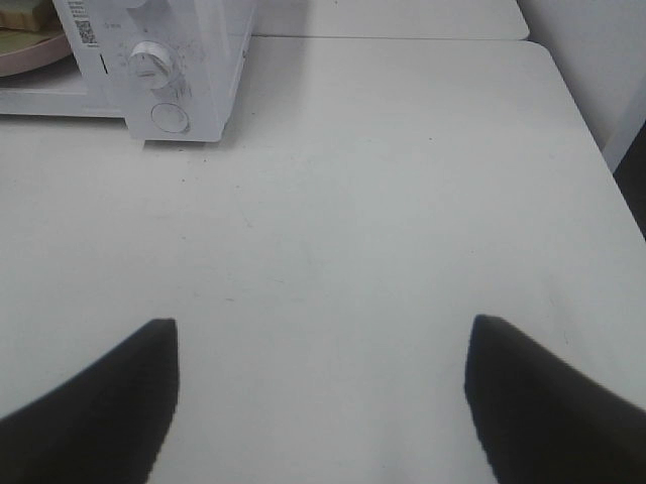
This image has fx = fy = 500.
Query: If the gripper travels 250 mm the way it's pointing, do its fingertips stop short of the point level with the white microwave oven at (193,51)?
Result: Yes.
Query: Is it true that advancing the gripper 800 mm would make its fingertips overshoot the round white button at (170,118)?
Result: Yes.
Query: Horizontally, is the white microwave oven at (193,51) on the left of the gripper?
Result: Yes.
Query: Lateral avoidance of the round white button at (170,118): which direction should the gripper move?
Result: Right.
